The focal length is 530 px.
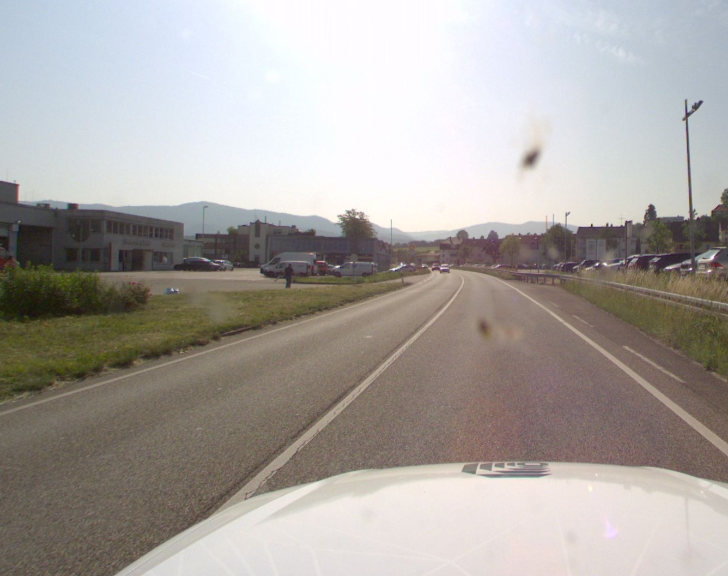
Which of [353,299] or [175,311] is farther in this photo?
[353,299]

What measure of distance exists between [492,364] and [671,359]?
2.89 metres

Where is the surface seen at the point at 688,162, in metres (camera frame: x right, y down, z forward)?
(10.30, -3.93, 14.72)

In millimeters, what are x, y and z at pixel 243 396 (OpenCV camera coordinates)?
(-1325, 1294, 7094)

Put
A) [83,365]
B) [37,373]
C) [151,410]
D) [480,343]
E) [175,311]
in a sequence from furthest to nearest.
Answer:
1. [175,311]
2. [480,343]
3. [83,365]
4. [37,373]
5. [151,410]

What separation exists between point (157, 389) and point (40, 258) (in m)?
66.4

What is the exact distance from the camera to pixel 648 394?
5794mm

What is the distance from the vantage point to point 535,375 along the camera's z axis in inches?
279

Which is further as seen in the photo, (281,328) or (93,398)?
(281,328)

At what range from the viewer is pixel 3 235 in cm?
6089

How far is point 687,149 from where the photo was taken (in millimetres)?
14747

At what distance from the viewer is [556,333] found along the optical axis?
11345mm

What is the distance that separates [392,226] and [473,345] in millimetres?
69064

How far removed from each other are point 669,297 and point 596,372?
4.60 meters

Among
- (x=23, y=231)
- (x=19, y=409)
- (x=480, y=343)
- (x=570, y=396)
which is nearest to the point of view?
(x=570, y=396)

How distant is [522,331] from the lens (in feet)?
38.6

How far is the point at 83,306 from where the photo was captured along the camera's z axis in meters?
16.0

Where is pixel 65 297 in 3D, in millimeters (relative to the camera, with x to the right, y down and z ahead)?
(-7073, 181, 15645)

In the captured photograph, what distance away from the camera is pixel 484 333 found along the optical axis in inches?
456

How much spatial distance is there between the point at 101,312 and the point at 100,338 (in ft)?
15.0

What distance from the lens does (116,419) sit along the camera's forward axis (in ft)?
21.2

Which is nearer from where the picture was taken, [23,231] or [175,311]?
[175,311]

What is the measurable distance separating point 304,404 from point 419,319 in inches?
360
